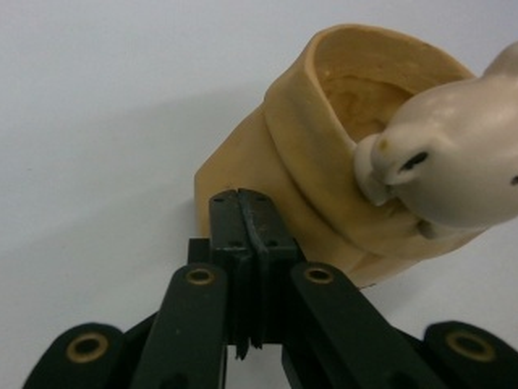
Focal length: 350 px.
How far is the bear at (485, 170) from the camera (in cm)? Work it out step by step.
Actual span ≈ 2.9 cm
Edge pixels: (441, 87), (510, 217)
Apparent span = √((510 - 441)² + (217 - 87)²) = 147 px
Distance from the camera = focal length × actual span / apparent span = 350 × 2.9 / 147 = 6.9 cm
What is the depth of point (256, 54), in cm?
21.9
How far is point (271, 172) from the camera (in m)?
0.097
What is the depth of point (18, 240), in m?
0.132
